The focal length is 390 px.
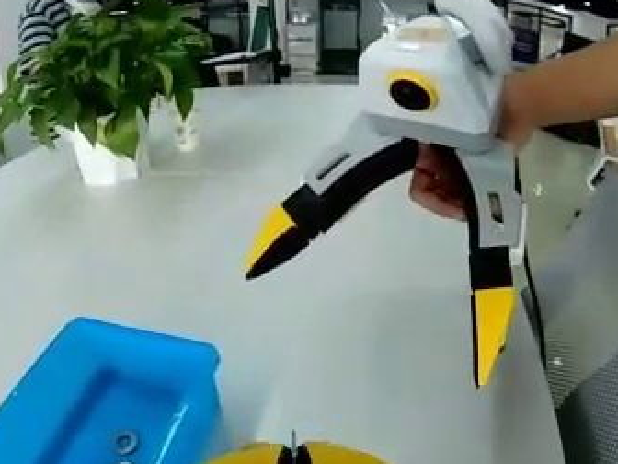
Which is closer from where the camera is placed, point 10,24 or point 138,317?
point 138,317

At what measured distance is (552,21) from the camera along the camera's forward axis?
454.4 cm

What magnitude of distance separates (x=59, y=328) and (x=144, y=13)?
1.631 ft

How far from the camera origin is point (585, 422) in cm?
22.0

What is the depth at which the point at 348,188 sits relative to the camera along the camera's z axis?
241mm

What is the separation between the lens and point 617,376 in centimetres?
21.0

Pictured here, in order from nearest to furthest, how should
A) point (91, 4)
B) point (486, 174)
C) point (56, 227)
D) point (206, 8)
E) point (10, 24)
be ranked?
point (486, 174)
point (56, 227)
point (91, 4)
point (10, 24)
point (206, 8)

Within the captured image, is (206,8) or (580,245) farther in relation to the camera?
(206,8)

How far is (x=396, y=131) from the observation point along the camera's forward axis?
224 mm

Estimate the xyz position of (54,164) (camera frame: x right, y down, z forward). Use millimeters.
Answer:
(-619, -180, 797)

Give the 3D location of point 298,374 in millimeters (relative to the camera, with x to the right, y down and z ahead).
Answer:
(-7, 103, 269)

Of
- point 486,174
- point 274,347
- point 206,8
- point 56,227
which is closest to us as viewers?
point 486,174

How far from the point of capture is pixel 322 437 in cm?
22.1

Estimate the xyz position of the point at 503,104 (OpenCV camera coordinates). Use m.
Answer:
(0.125, -0.085, 0.220)

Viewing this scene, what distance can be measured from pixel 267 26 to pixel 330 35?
4.47 m

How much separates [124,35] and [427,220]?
1.623ft

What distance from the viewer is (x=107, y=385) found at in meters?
0.25

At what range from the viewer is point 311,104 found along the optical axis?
3.972ft

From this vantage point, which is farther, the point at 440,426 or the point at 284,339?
the point at 284,339

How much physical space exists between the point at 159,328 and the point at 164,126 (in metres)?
0.85

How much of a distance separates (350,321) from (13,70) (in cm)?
67.0

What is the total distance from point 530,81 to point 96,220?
0.55 m

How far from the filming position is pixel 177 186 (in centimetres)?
59.7
